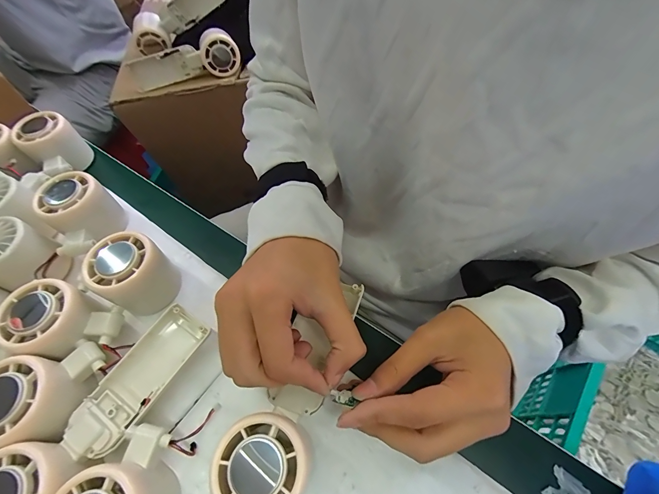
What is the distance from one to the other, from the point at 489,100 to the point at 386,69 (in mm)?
82

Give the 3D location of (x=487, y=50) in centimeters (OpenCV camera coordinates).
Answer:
(8.0, -9.9, 16.6)

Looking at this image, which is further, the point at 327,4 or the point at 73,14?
the point at 73,14

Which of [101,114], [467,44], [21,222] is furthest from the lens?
[101,114]

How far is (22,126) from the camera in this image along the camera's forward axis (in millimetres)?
367

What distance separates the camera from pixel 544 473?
229 millimetres

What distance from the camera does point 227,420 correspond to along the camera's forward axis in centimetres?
24.4

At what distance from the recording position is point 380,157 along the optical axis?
29.4cm

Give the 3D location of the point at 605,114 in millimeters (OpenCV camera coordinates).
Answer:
(137, -66, 163)

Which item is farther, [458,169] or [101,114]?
[101,114]

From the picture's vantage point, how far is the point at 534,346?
23.3cm

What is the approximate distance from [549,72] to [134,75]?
548 millimetres

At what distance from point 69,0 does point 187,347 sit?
32.16 inches

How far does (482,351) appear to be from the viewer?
0.688 ft

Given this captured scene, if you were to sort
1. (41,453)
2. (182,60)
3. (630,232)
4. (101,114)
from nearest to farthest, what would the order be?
(41,453) < (630,232) < (182,60) < (101,114)

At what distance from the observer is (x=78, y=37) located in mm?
769

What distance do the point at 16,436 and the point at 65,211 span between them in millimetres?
175

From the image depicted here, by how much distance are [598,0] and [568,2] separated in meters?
0.011

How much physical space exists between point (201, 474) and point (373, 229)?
0.895 ft

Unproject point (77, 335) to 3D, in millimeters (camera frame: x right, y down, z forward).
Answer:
(-191, 68, 250)

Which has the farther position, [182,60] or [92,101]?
[92,101]

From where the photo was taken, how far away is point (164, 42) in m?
0.527

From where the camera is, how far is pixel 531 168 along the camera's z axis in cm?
19.5
